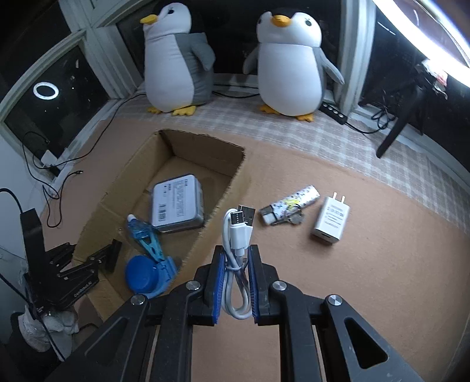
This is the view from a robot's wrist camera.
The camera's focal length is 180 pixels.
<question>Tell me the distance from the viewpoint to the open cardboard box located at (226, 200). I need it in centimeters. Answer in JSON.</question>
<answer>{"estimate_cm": 18.3}</answer>
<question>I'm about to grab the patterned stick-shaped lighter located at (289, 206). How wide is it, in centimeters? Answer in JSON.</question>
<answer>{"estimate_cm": 3.8}</answer>
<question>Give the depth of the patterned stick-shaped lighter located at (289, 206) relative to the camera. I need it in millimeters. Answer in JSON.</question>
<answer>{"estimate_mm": 221}</answer>
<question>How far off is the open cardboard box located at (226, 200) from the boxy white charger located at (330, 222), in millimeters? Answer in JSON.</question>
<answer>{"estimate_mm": 123}</answer>
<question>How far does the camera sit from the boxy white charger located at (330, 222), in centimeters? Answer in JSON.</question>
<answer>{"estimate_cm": 19.0}</answer>
